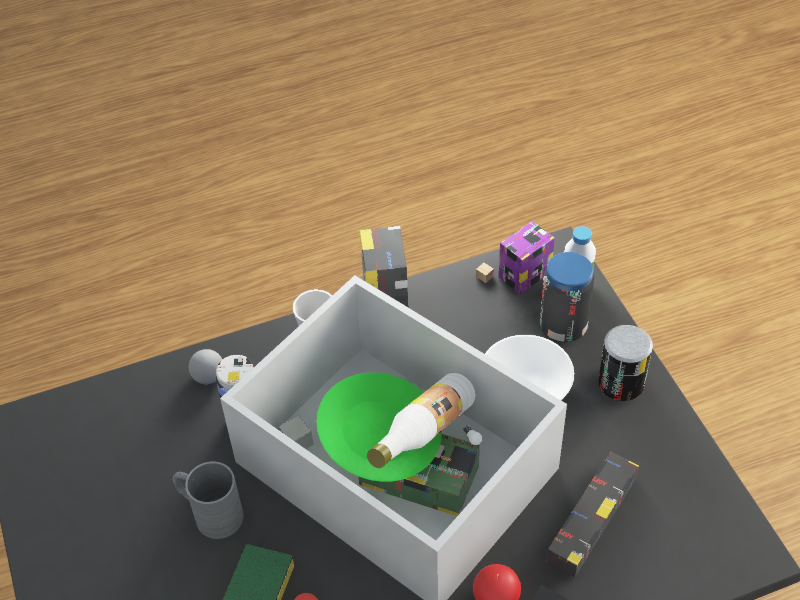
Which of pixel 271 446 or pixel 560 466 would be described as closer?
pixel 271 446

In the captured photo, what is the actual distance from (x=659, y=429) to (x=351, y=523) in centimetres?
52.1

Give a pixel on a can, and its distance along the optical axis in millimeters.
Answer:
(625, 362), 1885 millimeters

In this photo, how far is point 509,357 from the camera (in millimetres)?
2010

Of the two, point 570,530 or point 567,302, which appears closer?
point 570,530

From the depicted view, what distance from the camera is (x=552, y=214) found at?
126.41 inches

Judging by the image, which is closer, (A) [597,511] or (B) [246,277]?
(A) [597,511]

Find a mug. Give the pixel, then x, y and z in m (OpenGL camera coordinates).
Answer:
[210, 489], at (-0.284, -0.284, -1.846)

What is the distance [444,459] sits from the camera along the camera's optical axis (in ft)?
6.005

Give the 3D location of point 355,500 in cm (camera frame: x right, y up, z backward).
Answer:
(-6.1, -27.5, -168.9)

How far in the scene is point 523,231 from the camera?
209.0 centimetres

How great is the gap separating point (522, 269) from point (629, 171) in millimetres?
1337

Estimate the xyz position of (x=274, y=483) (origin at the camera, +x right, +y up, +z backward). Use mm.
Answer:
(-190, -277, -1859)

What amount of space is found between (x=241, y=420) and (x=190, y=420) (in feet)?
0.696

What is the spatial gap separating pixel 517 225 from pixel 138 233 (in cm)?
98.7

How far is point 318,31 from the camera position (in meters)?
3.733

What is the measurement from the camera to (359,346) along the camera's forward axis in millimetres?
2037

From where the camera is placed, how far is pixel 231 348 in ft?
6.755

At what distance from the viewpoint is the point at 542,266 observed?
211.1 cm
